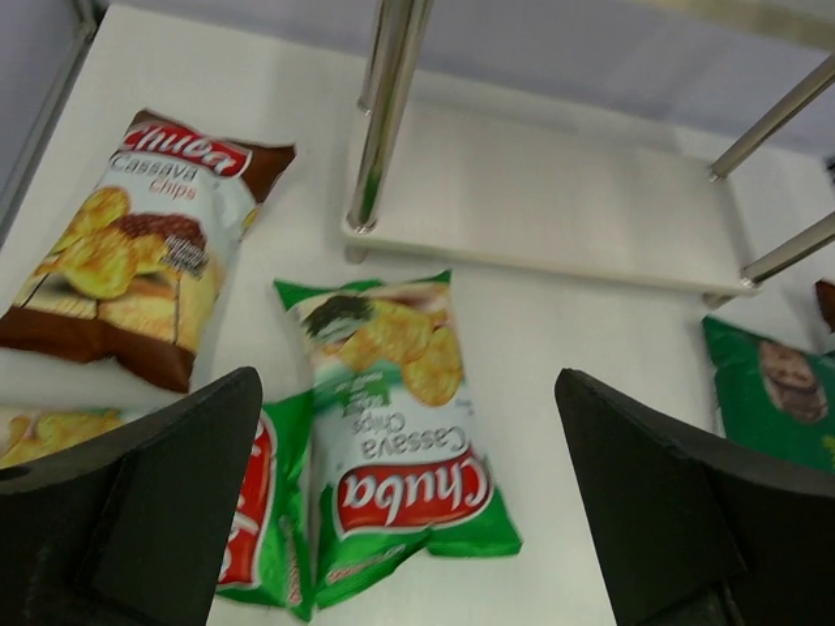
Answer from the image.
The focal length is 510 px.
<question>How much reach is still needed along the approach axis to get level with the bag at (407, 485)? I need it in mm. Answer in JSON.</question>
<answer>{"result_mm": 73}</answer>
